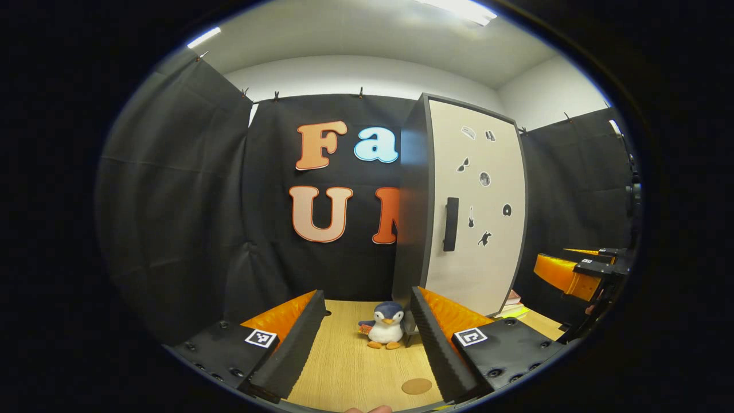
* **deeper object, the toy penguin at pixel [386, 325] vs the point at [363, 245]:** The point at [363, 245].
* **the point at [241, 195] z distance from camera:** 79.0 centimetres.
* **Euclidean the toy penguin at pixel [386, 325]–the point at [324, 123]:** 113.7 centimetres.
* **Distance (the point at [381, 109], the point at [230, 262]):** 126.2 centimetres.
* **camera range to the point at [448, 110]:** 44.1 centimetres.
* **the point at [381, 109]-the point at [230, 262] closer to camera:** The point at [230, 262].
